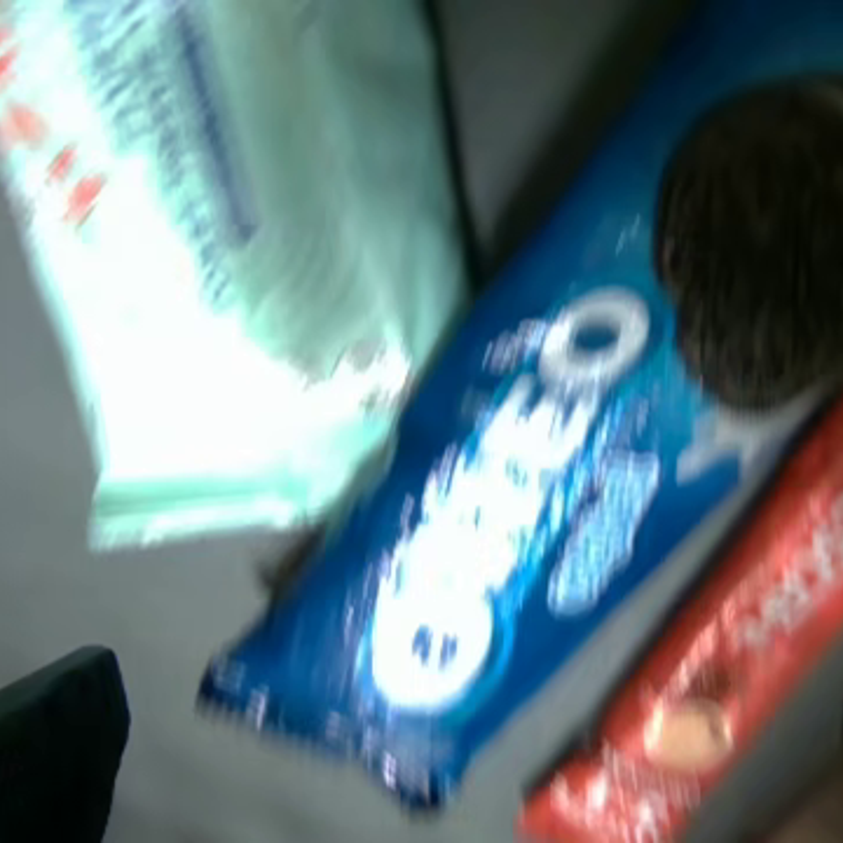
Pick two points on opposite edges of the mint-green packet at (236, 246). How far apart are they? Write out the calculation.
True size ≈ 7.1 cm
Edges: (33, 272), (453, 219)
Size in pixels = sqrt((453 - 33)^2 + (272 - 219)^2) = 423 px
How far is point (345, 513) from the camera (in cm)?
13.8
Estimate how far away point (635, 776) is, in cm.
16.4
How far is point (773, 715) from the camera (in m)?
0.153
